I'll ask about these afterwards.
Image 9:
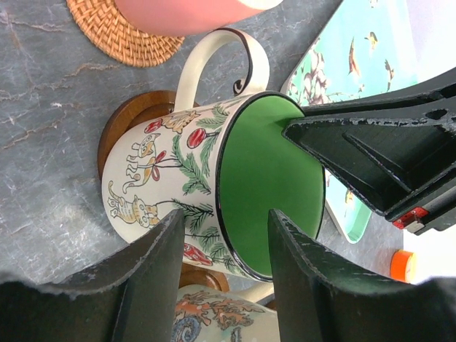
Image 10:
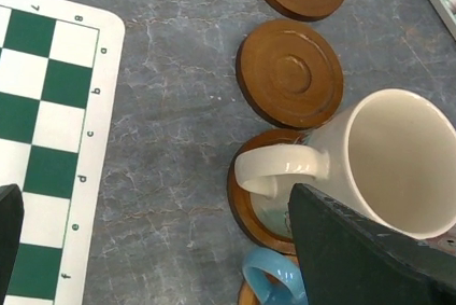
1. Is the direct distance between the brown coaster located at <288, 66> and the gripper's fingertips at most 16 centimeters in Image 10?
no
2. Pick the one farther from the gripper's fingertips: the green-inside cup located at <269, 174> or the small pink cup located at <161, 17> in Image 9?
small pink cup
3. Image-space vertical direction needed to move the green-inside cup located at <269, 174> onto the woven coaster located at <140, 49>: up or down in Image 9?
up
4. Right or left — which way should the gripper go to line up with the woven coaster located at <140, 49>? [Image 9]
left
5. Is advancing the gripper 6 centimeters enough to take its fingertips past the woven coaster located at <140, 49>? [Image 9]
no
